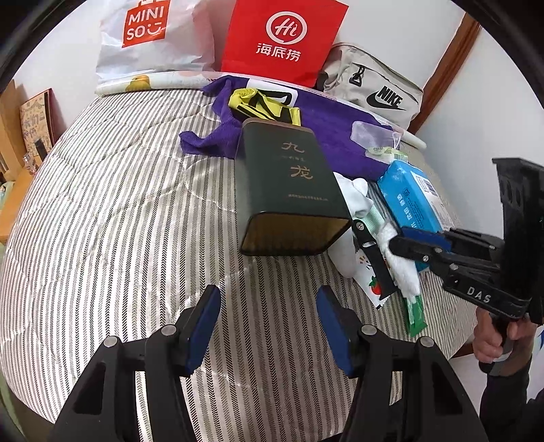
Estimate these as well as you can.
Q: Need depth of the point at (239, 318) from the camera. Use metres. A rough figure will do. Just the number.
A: 0.15
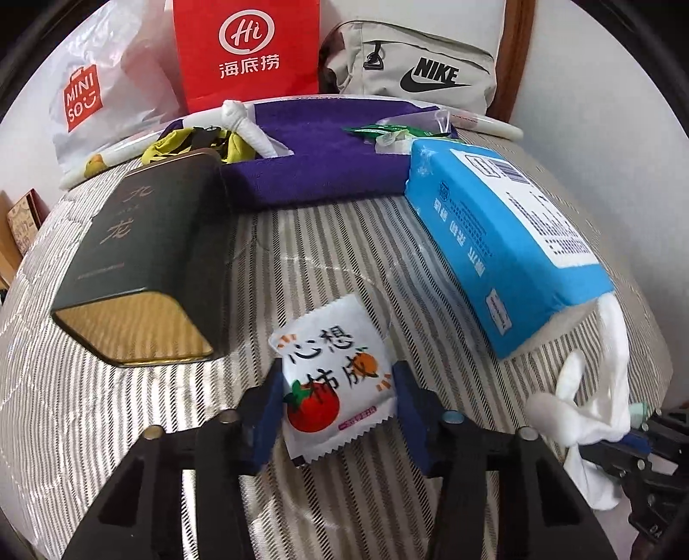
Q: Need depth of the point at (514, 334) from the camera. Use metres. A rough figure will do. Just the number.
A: 0.11
